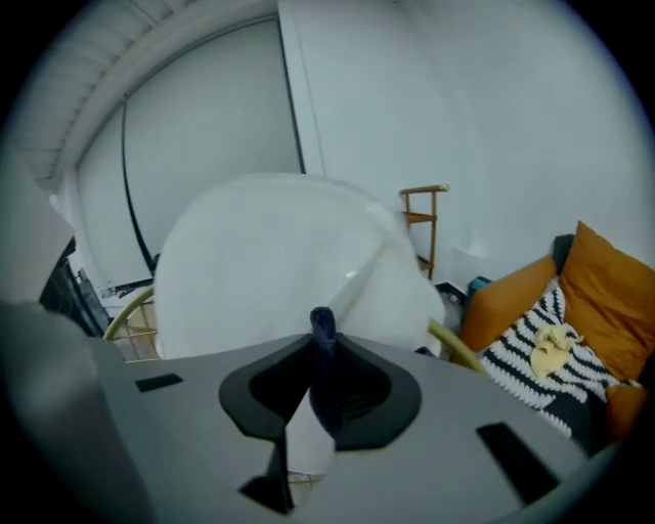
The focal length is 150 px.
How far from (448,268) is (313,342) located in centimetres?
132.7

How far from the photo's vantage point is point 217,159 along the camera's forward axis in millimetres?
813

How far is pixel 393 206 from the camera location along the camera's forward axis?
847 mm

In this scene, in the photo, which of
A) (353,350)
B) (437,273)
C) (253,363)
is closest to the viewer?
(253,363)

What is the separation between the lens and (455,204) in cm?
83.0

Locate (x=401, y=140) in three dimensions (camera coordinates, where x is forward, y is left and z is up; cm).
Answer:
(70.4, -41.3, 67.1)

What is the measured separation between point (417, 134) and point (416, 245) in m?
0.68

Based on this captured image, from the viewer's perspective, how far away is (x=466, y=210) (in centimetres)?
83.4

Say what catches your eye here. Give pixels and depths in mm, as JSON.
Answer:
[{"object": "dark blue cloth", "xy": [324, 353], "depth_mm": 92}]

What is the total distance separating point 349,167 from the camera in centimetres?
76.1

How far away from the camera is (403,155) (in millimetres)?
734

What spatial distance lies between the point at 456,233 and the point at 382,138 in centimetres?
80.8

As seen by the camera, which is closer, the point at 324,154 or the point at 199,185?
the point at 324,154

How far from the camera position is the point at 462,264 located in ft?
3.06

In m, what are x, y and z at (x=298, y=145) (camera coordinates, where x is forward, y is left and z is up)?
(0.843, 0.195, 0.716)

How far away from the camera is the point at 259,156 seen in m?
0.84

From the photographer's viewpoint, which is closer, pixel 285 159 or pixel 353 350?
pixel 353 350

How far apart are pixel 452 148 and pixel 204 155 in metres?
1.67
